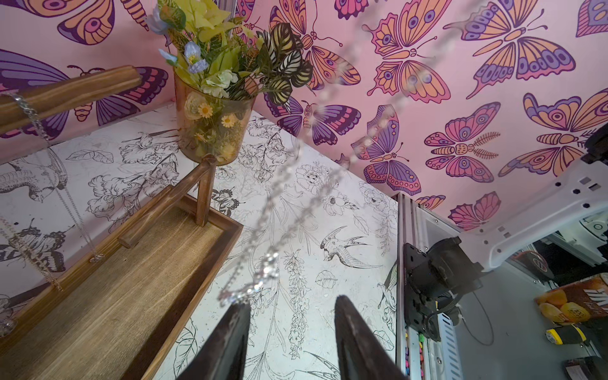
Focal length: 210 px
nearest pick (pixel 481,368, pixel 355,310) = Pixel 355,310.
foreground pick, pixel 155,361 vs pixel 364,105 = Pixel 155,361.
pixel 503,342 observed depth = 46.4 cm.
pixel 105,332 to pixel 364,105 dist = 69.1 cm.
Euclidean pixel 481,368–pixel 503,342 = 11.1 cm.
